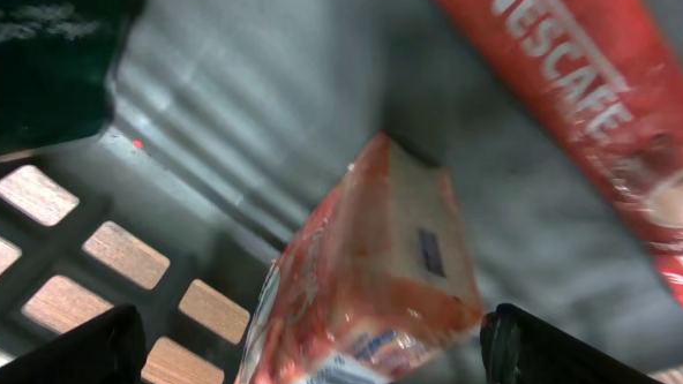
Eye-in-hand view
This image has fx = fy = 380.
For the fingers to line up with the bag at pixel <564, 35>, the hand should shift 5 cm to the right.
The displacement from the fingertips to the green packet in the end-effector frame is 6 cm to the left, 7 cm up and 2 cm forward.
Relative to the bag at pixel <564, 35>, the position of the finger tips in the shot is lower.
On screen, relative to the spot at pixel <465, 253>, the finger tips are lower.
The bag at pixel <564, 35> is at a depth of 8 cm.
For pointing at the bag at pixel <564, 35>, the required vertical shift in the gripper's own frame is up.
